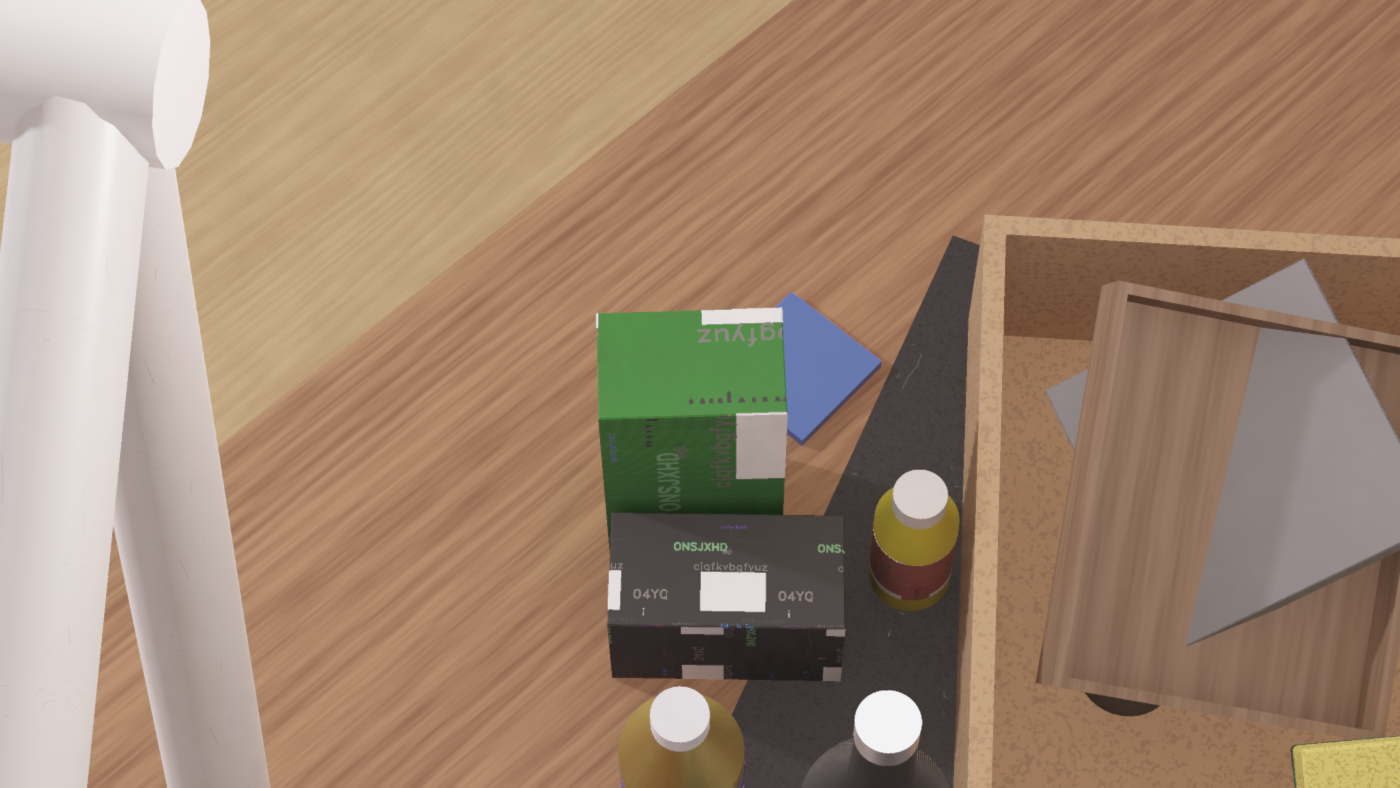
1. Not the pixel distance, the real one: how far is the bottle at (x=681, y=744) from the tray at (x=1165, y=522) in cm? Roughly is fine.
30
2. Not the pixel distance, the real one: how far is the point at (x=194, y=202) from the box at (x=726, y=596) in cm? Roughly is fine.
130
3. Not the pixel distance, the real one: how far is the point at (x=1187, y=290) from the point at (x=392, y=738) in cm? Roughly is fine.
53
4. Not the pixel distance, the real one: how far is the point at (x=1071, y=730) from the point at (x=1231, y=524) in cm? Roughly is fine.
16
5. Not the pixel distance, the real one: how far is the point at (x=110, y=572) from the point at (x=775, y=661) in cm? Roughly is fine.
39
